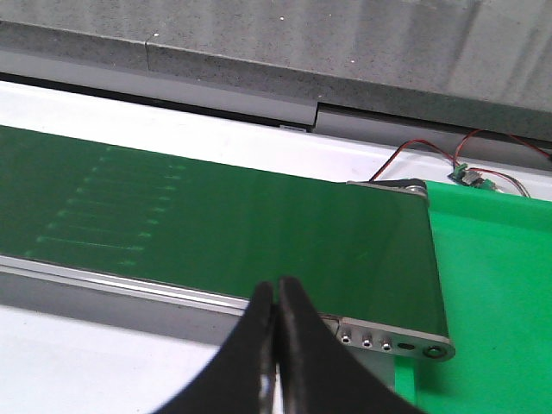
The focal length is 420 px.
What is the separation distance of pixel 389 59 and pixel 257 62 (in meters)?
0.181

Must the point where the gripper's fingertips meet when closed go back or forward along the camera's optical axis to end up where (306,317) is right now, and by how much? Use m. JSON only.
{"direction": "back", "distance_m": 0.027}

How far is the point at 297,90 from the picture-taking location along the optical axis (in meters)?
0.535

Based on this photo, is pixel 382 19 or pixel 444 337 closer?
pixel 444 337

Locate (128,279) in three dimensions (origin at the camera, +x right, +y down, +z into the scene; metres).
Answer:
(-0.104, 0.060, 0.309)

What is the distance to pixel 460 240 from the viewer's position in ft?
1.501

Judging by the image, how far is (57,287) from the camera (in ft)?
1.063

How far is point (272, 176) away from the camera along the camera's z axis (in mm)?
406

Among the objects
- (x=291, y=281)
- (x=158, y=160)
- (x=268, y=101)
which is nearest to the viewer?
(x=291, y=281)

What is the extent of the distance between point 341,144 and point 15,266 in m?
0.401

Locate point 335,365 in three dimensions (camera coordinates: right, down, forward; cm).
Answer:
(1.1, 2.9, 7.3)

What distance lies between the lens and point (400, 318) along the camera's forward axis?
0.302m

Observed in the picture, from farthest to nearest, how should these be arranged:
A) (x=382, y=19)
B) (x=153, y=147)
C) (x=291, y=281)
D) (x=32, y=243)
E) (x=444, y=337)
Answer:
(x=382, y=19)
(x=153, y=147)
(x=32, y=243)
(x=444, y=337)
(x=291, y=281)

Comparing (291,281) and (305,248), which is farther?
(305,248)

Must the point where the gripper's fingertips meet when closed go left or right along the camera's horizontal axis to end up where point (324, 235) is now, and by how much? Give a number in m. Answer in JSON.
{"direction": "right", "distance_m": 0.040}

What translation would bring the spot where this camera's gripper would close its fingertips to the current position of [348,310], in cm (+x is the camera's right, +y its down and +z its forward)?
(5.0, 4.9, 18.7)

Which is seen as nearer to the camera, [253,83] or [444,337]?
[444,337]

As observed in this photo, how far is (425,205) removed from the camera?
15.58 inches

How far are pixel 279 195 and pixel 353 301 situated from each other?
0.122m

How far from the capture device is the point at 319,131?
23.24 inches

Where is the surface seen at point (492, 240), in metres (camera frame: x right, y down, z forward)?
(0.237, 0.047, 0.462)

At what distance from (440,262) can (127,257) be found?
0.300m

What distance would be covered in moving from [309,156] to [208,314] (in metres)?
0.284

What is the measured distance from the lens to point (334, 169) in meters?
0.530

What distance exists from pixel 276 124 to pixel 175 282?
338 millimetres

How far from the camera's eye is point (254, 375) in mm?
70

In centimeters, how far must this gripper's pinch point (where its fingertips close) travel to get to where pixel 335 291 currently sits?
20.7
